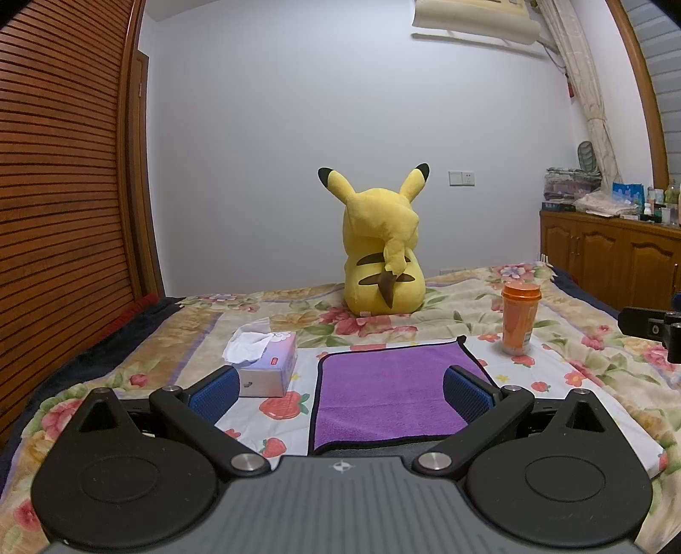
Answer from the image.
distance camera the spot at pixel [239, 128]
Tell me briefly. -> Approximately 1.66 metres.
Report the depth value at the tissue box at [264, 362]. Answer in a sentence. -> Its depth is about 0.50 metres.
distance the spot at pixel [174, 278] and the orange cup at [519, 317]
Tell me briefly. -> ~2.02 metres
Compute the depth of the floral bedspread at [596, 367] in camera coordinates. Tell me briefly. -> Approximately 0.48 metres.
